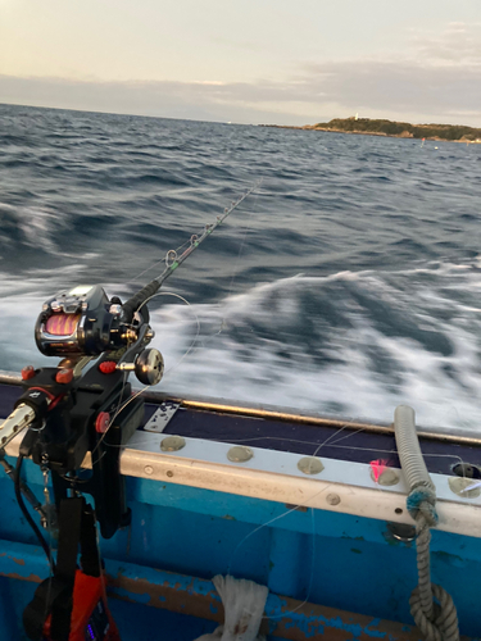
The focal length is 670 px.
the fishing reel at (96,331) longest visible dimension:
18 centimeters
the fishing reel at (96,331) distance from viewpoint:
93 centimeters
